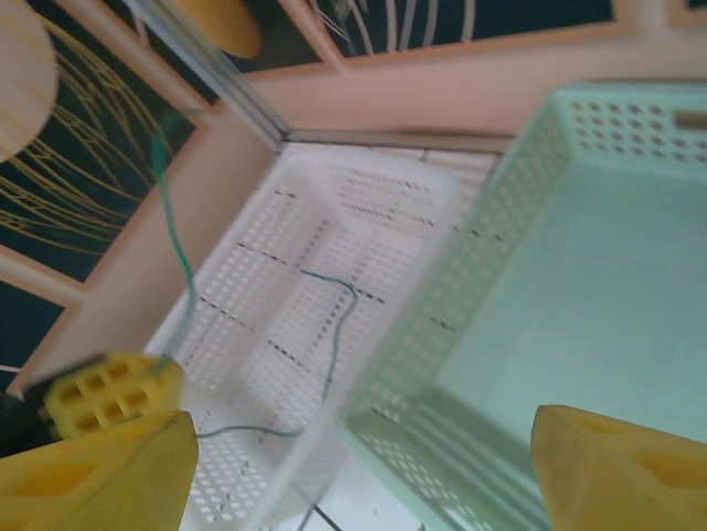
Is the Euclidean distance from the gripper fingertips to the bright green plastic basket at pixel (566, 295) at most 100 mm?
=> no
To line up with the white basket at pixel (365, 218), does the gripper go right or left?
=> right
